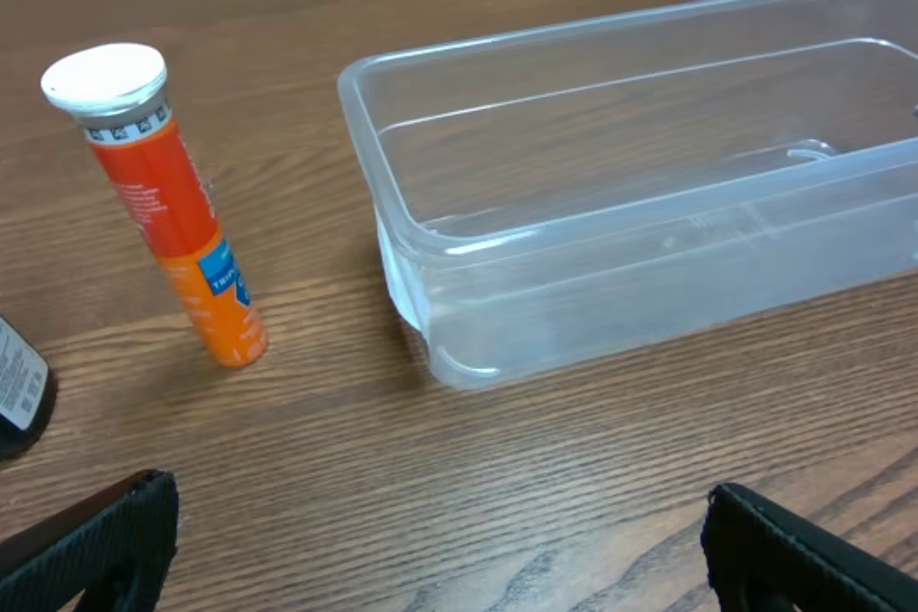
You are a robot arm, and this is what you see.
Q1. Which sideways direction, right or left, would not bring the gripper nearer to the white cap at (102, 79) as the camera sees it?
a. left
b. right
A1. b

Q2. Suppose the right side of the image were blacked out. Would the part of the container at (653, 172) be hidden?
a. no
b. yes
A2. b

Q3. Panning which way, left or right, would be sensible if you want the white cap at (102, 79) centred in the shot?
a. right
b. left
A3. b

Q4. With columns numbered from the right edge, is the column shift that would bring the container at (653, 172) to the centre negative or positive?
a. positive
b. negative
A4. a

